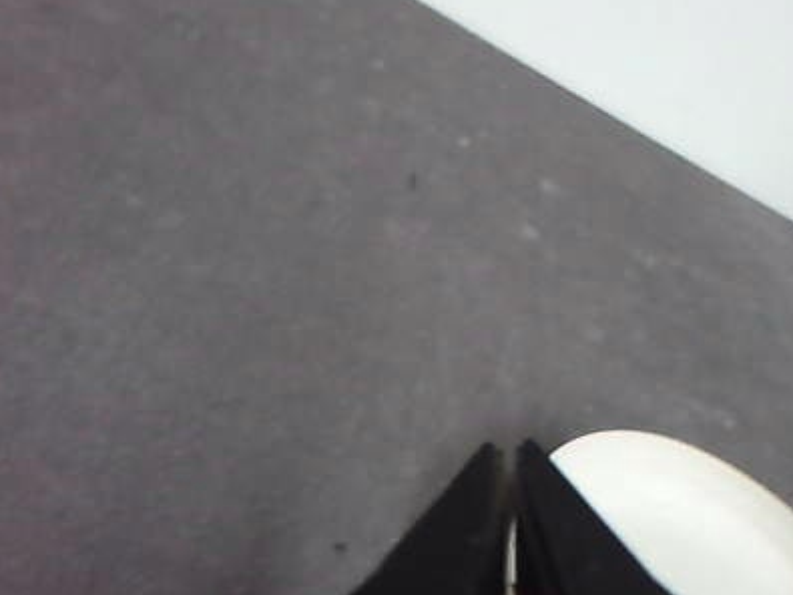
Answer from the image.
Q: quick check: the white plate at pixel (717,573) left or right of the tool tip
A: Right
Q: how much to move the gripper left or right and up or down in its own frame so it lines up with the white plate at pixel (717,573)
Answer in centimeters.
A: Right 8.5 cm / down 19.0 cm
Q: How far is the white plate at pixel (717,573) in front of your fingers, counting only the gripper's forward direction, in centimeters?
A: Approximately 20.7 cm
